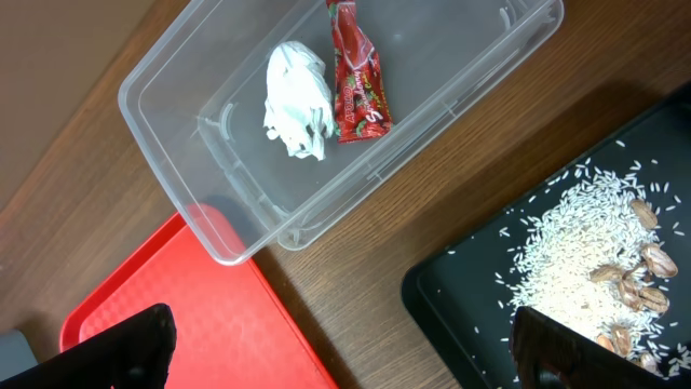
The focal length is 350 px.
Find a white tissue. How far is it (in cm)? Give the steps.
Position in the image: (298, 93)
Edges: (297, 155), (303, 45)
Size in pixels = √((303 - 297)² + (155 - 45)²) = 110 px
True size ≈ 9.9 cm
Depth = focal length · true size / size in pixels = 350 · 9.9 / 110 = 31.5 cm
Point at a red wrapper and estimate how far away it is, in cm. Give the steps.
Position in the image: (363, 117)
Edges: (335, 71), (379, 65)
Size in pixels = √((379 - 335)² + (71 - 65)²) = 44 px
True size ≈ 4.0 cm
Depth = focal length · true size / size in pixels = 350 · 4.0 / 44 = 31.8 cm
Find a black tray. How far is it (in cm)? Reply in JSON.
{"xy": [451, 293], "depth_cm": 30.5}
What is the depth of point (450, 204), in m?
0.308
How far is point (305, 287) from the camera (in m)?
0.349
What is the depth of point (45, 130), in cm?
46.1
